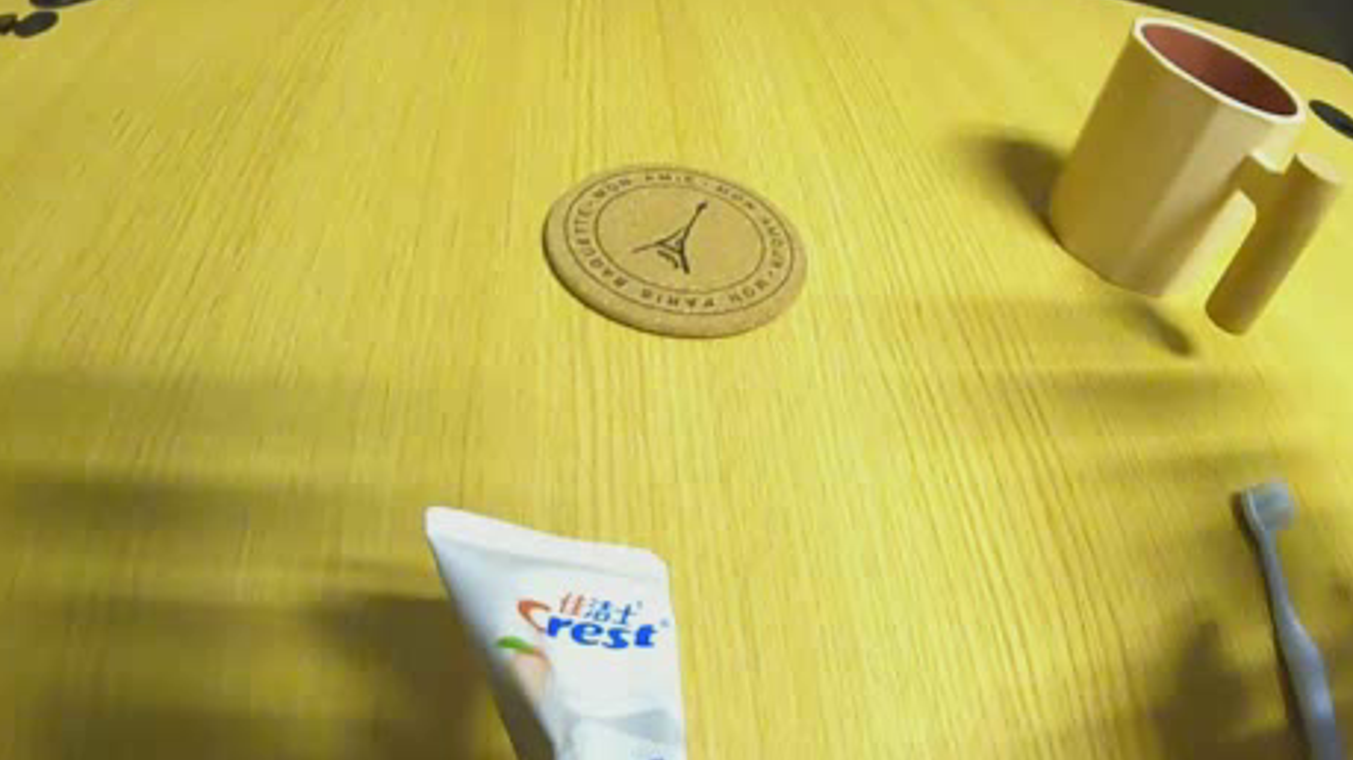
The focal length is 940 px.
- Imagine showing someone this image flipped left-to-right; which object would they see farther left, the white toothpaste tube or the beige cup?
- the beige cup
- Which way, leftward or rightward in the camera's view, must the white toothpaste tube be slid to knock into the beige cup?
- rightward
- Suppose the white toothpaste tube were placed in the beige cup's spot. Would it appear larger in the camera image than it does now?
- no
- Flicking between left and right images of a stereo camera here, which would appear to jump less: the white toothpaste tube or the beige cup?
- the beige cup
